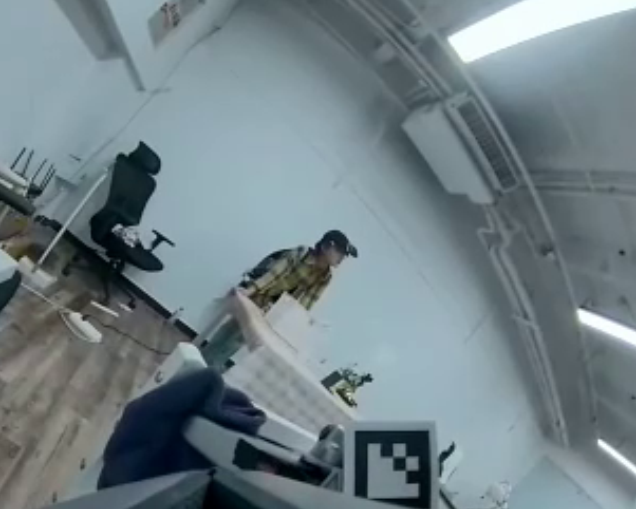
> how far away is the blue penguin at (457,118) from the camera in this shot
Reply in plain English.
I don't see the blue penguin anywhere in the frame.
